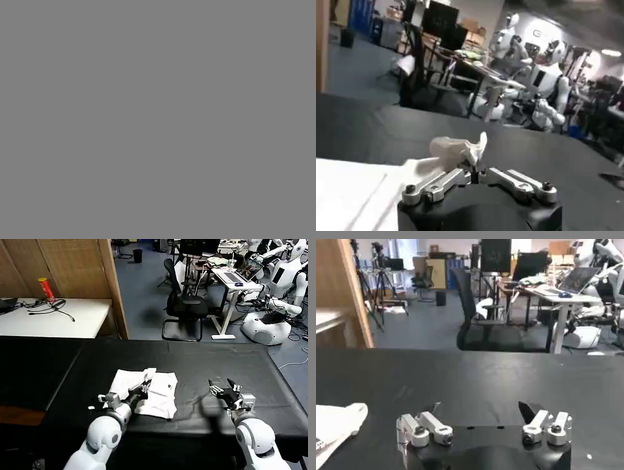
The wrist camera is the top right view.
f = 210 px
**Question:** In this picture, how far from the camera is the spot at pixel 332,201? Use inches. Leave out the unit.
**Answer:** 9.9

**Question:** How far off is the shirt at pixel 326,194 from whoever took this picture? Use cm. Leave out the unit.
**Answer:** 25.6

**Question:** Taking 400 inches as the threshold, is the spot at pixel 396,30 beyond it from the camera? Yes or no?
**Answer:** No.

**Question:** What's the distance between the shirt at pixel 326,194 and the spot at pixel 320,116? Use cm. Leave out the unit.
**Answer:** 22.1

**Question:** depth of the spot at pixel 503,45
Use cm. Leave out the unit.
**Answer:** 296.6

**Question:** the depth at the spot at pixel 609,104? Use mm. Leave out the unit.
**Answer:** 3542

